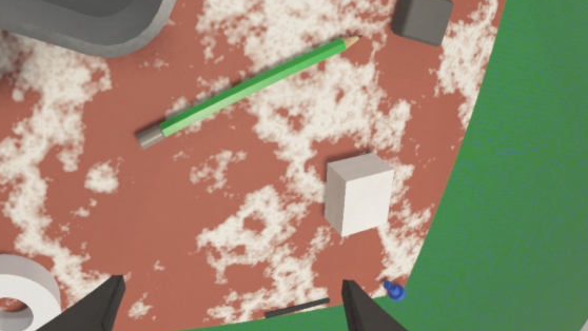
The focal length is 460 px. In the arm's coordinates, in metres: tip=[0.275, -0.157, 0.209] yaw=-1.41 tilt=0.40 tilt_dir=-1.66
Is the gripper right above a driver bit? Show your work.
Driver bit: pixel (296, 308)
Where the gripper would land: (154, 120)
Gap right in the image ~ 0.092 m
Gap up in the image ~ -0.179 m
Image right, in the arm's axes = (cos(yaw), sin(yaw)) = (cos(-1.41), sin(-1.41)) = (0.160, -0.987)
Image up, in the arm's axes = (-sin(yaw), cos(yaw)) = (0.987, 0.160)
Move = gap right * image right + gap up * image up = 0.092 * (0.160, -0.987) + (-0.179) * (0.987, 0.160) = (-0.162, -0.119) m
New position = tip + move = (0.275, -0.157) + (-0.162, -0.119) = (0.113, -0.276) m
Length of the move = sqrt((-0.162)**2 + (-0.119)**2) = 0.201 m
Lined up (within 0.02 m)? 0.201 >= 0.02, so no
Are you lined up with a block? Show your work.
Block: pixel (357, 193)
Where the gripper would land: (154, 120)
Gap right in the image ~ 0.120 m
Gap up in the image ~ -0.061 m
Image right, in the arm's axes = (cos(yaw), sin(yaw)) = (cos(-1.41), sin(-1.41)) = (0.160, -0.987)
Image up, in the arm's axes = (-sin(yaw), cos(yaw)) = (0.987, 0.160)
Move = gap right * image right + gap up * image up = 0.120 * (0.160, -0.987) + (-0.061) * (0.987, 0.160) = (-0.041, -0.128) m
New position = tip + move = (0.275, -0.157) + (-0.041, -0.128) = (0.234, -0.285) m
Length of the move = sqrt((-0.041)**2 + (-0.128)**2) = 0.134 m
Lined up (within 0.02 m)? 0.134 >= 0.02, so no
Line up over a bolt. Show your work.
Bolt: pixel (394, 291)
Where the gripper would land: (154, 120)
Gap right in the image ~ 0.187 m
Gap up in the image ~ -0.191 m
Image right, in the arm's axes = (cos(yaw), sin(yaw)) = (cos(-1.41), sin(-1.41)) = (0.160, -0.987)
Image up, in the arm's axes = (-sin(yaw), cos(yaw)) = (0.987, 0.160)
Move = gap right * image right + gap up * image up = 0.187 * (0.160, -0.987) + (-0.191) * (0.987, 0.160) = (-0.159, -0.215) m
New position = tip + move = (0.275, -0.157) + (-0.159, -0.215) = (0.116, -0.372) m
Length of the move = sqrt((-0.159)**2 + (-0.215)**2) = 0.267 m
Lined up already (within 0.02 m)? 0.267 >= 0.02, so no
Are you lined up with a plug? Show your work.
Plug: pixel (424, 10)
Where the gripper would land: (154, 120)
Gap right in the image ~ 0.163 m
Gap up in the image ~ 0.056 m
Image right, in the arm's axes = (cos(yaw), sin(yaw)) = (cos(-1.41), sin(-1.41)) = (0.160, -0.987)
Image up, in the arm's axes = (-sin(yaw), cos(yaw)) = (0.987, 0.160)
Move = gap right * image right + gap up * image up = 0.163 * (0.160, -0.987) + 0.056 * (0.987, 0.160) = (0.081, -0.152) m
New position = tip + move = (0.275, -0.157) + (0.081, -0.152) = (0.356, -0.309) m
Length of the move = sqrt(0.081**2 + (-0.152)**2) = 0.172 m
Lined up (within 0.02 m)? 0.172 >= 0.02, so no
